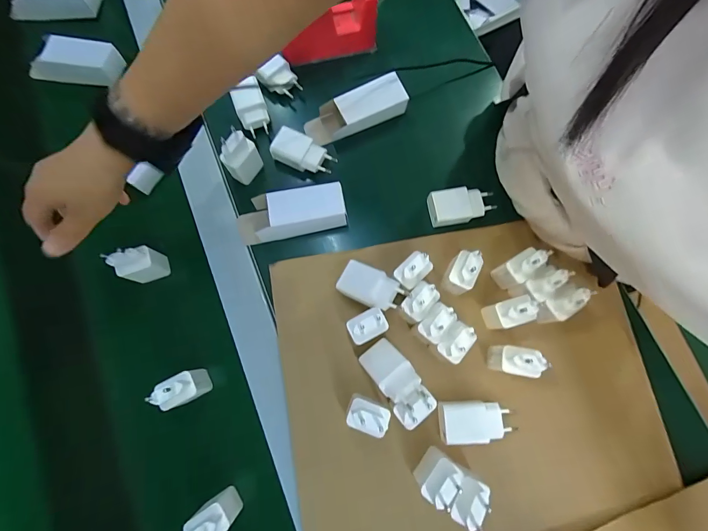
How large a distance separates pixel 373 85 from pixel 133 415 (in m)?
0.501

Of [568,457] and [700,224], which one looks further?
[568,457]

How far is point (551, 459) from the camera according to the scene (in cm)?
37.2

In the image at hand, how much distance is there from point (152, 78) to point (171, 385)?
0.904 feet

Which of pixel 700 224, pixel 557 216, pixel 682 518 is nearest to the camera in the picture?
pixel 700 224

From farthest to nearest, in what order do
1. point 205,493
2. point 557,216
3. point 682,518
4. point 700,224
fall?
point 682,518
point 205,493
point 557,216
point 700,224

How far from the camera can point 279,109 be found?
49.0cm

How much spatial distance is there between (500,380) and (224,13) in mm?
429

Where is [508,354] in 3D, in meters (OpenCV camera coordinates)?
(0.156, 0.090, 0.349)

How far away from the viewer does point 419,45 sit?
0.523 m

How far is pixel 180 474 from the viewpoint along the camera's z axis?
391mm

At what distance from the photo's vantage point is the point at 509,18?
614mm

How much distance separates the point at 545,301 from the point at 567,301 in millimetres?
22

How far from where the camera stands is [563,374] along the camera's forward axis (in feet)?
1.281

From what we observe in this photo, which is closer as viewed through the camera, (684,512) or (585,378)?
(585,378)

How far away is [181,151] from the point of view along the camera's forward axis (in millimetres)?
331

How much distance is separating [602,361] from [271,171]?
455 mm

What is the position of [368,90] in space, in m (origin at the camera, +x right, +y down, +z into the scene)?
(0.018, -0.223, 0.438)

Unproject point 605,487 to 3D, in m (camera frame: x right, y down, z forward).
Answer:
(0.264, 0.233, 0.363)

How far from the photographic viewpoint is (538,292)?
36.5cm

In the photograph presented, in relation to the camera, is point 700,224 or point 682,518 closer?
point 700,224

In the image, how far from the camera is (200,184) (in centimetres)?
41.8

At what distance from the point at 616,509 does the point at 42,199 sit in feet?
2.012
